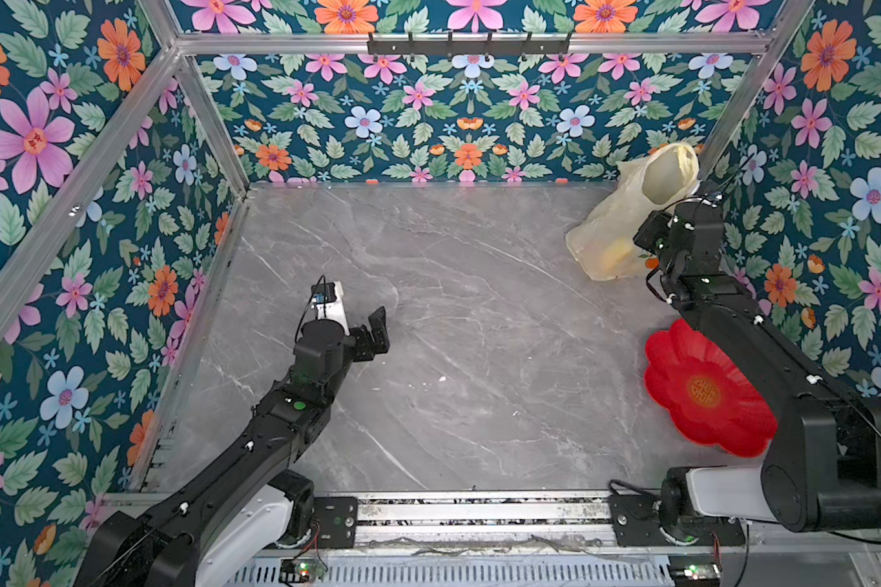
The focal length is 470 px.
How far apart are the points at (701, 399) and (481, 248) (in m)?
0.525
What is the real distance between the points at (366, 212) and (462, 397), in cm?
51.3
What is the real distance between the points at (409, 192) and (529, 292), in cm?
40.8
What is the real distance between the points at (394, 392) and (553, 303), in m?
0.376
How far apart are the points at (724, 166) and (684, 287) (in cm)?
66.1
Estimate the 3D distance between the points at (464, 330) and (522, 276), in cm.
18.9
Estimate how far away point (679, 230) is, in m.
0.666
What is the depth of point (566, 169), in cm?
124.0
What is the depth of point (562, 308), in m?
1.007
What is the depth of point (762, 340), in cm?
53.0
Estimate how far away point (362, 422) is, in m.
0.866
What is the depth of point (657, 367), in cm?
90.1
